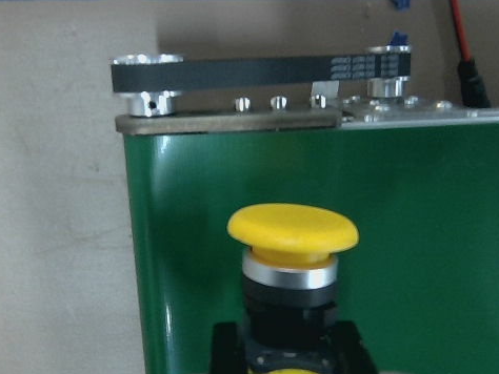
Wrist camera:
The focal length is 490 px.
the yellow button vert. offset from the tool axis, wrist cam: 4.5 cm up
